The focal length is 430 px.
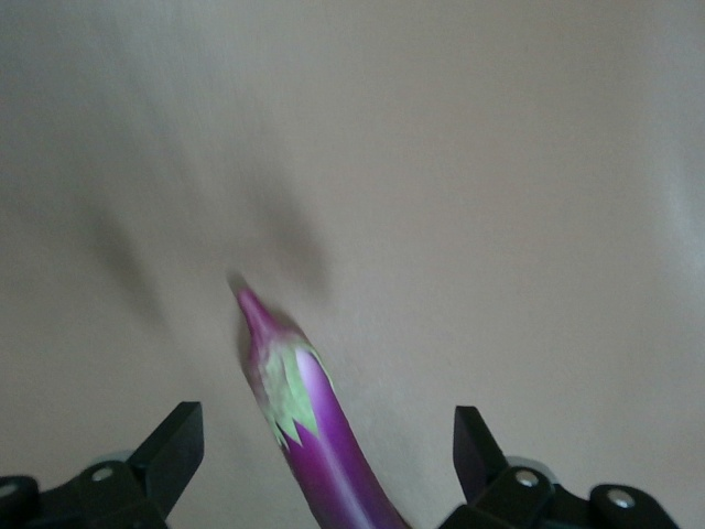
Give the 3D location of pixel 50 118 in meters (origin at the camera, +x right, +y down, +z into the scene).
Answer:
(-0.133, -0.066, 0.184)

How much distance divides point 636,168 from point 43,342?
352 mm

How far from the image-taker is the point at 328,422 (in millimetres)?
209

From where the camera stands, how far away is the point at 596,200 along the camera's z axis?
0.889 ft

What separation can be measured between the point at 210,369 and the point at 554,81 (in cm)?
25.4

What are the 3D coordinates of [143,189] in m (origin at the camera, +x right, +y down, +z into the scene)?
(-0.099, -0.037, 0.198)

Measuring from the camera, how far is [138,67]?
0.191 m

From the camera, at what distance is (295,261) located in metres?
0.224

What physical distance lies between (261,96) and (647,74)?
0.790 ft

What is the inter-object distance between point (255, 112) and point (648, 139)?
0.817 feet

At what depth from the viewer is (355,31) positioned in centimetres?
21.4

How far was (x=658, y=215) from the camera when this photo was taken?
28.7 cm

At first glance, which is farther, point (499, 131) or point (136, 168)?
point (499, 131)

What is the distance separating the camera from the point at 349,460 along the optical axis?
8.52 inches

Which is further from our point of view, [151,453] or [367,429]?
[367,429]

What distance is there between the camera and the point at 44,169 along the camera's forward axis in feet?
0.611

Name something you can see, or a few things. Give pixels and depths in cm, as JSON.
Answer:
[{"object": "eggplant", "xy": [331, 441], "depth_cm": 21.0}]

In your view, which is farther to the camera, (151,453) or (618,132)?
(618,132)
